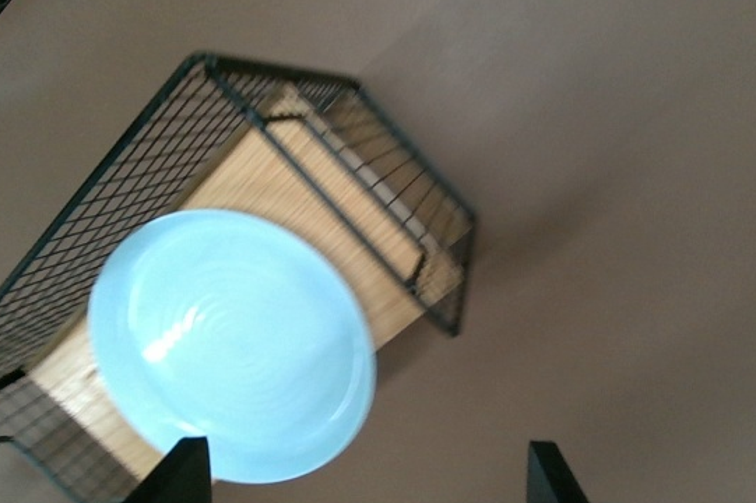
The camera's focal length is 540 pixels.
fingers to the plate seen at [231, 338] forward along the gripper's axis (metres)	0.161
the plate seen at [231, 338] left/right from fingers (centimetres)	left 9.5
